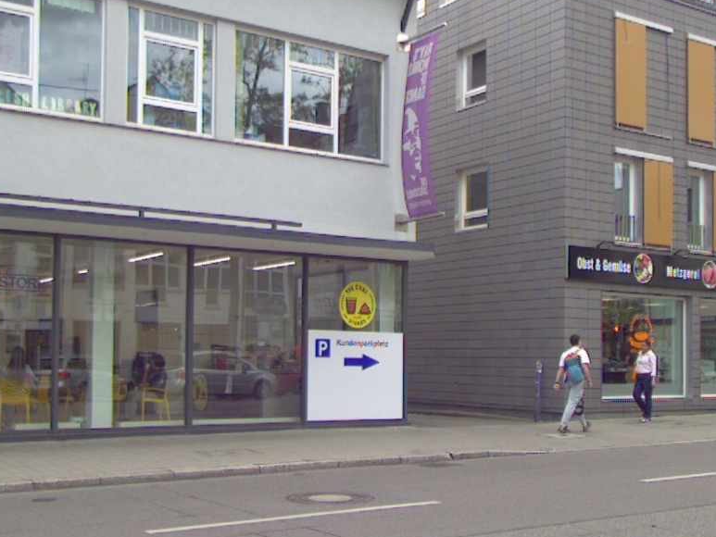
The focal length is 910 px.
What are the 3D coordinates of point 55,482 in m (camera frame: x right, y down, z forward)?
(-3.24, 2.19, 9.39)

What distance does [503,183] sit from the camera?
2054 cm

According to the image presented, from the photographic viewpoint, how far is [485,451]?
41.0 ft

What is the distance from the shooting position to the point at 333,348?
16.2 meters

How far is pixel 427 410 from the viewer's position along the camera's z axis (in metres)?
19.0

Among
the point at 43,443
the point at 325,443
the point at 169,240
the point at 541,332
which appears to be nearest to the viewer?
the point at 43,443

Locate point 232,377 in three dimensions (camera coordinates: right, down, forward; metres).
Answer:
(-2.30, 1.92, 16.48)

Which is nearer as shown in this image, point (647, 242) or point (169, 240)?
point (169, 240)

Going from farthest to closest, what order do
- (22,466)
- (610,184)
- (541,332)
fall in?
1. (610,184)
2. (541,332)
3. (22,466)

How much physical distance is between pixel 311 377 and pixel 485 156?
295 inches

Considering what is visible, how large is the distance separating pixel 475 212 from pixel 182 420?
13643mm

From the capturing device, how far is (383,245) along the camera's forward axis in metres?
16.2

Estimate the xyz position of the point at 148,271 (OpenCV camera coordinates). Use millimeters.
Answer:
(-4372, 59, 18758)

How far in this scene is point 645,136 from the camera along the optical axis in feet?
68.5

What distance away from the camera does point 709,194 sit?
22046 mm

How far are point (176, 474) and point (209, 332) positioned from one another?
9372 mm

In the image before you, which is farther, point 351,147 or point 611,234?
point 611,234

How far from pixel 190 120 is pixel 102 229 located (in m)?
2.32

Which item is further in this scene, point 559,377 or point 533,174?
point 533,174

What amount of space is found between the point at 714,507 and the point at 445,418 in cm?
908

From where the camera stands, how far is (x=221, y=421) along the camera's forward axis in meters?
14.6

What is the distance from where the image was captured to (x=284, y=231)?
14.3m

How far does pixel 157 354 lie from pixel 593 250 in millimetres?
9268
